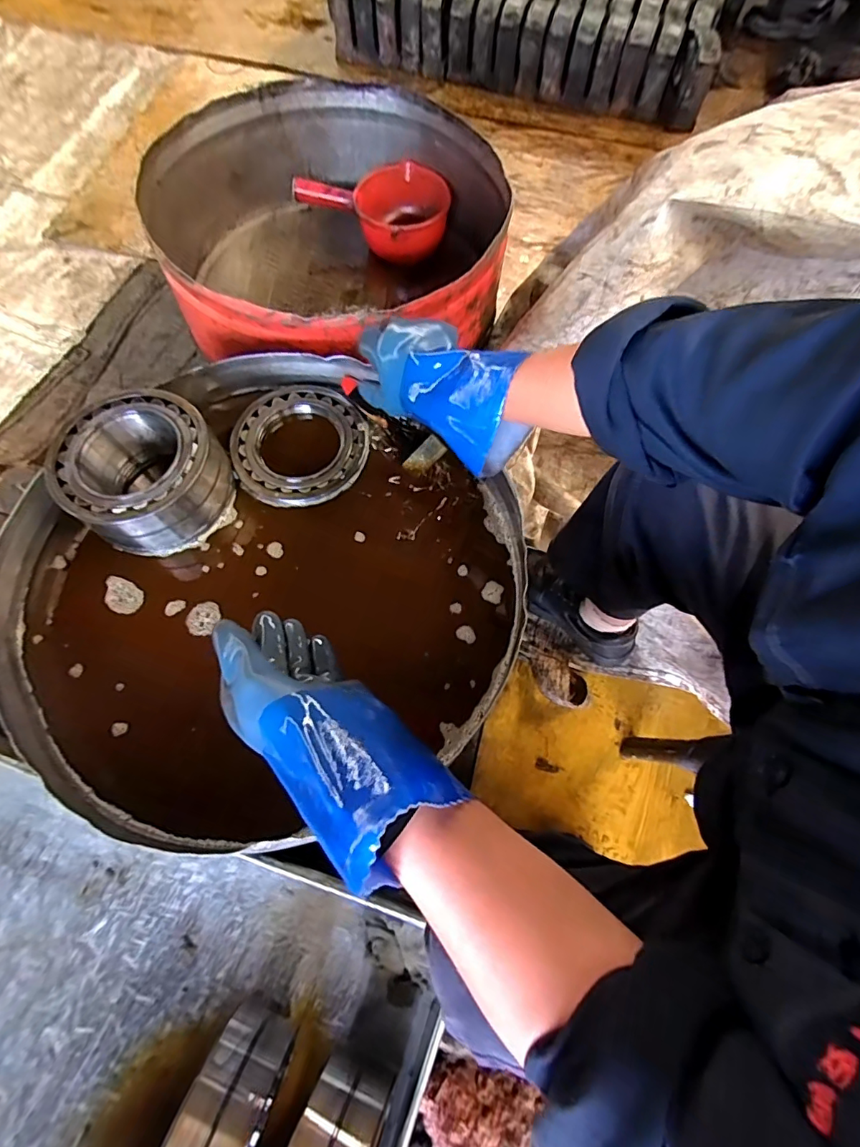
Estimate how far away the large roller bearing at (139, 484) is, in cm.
57.6
